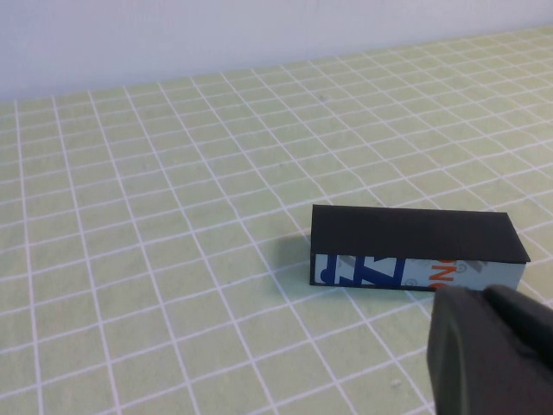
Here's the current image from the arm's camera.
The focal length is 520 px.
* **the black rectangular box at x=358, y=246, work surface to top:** 40 millimeters
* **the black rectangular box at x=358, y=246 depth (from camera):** 432 millimeters
